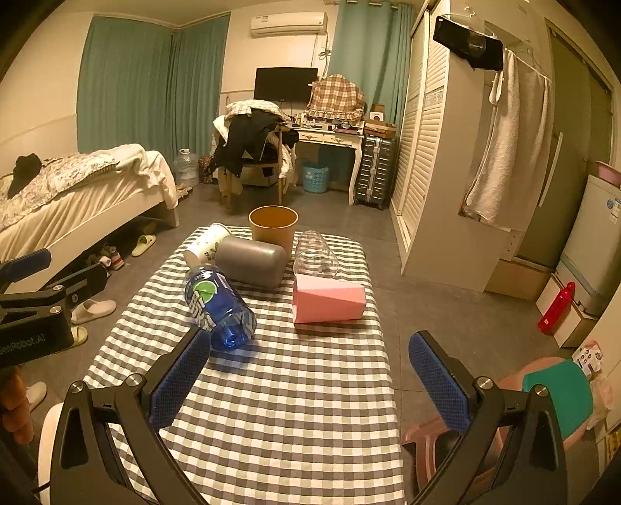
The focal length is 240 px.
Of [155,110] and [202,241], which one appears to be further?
[155,110]

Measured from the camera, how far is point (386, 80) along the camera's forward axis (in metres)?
1.961

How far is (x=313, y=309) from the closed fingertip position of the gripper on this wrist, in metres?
0.179

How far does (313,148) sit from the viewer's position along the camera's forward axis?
8.299 feet

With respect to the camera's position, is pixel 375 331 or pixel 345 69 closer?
pixel 375 331

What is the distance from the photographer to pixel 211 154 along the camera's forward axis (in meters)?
2.860

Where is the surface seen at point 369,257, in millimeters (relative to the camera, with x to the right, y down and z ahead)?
(379, -19, 1514)

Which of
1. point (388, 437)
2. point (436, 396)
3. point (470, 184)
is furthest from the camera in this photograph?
point (470, 184)

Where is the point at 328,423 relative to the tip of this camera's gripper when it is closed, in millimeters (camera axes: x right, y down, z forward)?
(17, 134, 81)

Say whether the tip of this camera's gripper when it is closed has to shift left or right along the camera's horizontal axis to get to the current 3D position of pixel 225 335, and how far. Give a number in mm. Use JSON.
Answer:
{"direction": "left", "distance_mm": 96}

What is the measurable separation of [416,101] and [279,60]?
167.7 centimetres

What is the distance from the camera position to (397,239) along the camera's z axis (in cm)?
175.8

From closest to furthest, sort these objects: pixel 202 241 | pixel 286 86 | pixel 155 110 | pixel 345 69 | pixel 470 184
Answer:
pixel 202 241 → pixel 470 184 → pixel 345 69 → pixel 286 86 → pixel 155 110

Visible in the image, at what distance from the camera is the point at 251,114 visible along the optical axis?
1.414m

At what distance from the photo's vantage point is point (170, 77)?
227.7 centimetres

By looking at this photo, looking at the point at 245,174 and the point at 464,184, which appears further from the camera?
the point at 245,174

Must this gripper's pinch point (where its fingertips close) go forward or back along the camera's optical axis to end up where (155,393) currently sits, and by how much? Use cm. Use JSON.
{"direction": "back", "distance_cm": 7.1}

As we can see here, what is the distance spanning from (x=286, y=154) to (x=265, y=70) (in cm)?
141.2

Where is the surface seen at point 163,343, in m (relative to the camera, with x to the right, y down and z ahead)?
(-0.196, 0.111, 0.263)

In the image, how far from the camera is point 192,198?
2181 mm

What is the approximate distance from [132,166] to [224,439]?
1494 millimetres

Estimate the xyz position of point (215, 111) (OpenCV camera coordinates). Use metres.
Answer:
(-1.278, -2.010, 2.584)

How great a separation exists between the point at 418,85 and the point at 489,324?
195.3cm

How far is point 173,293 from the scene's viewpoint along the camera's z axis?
34.7 cm

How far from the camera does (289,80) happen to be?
214.8cm

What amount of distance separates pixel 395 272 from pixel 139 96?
3.588m

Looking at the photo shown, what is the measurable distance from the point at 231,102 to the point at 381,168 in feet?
6.846
